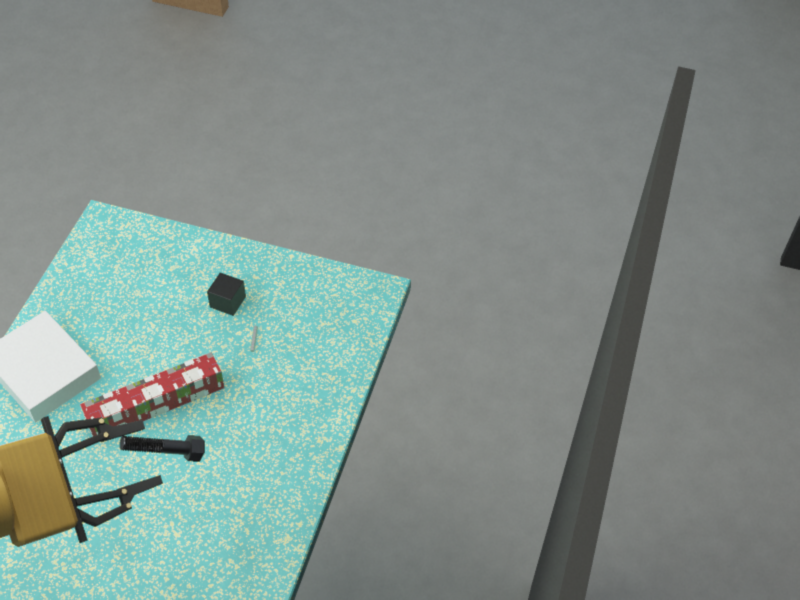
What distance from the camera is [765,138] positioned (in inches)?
128.17

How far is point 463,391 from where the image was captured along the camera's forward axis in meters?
2.70

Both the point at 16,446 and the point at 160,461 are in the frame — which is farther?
the point at 160,461

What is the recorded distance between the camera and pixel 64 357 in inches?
61.49

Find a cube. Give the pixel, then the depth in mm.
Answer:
(226, 294), 1629 mm

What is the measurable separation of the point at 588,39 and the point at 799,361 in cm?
126.5

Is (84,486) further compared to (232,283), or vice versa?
(232,283)

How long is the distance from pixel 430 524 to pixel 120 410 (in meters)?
1.13

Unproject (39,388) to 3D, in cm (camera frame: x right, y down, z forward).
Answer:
(-48.7, 12.0, 153.0)

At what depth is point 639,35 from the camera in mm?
3522

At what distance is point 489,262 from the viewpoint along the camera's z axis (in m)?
2.95

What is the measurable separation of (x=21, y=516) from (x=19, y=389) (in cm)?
48.2

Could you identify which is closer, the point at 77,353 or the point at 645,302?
the point at 645,302

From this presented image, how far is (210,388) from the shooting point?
1562 millimetres

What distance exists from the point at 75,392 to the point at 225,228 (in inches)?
57.99

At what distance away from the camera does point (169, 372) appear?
5.054ft

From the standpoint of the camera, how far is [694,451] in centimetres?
261.8

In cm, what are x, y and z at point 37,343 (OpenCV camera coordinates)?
(-50.5, 6.1, 157.5)
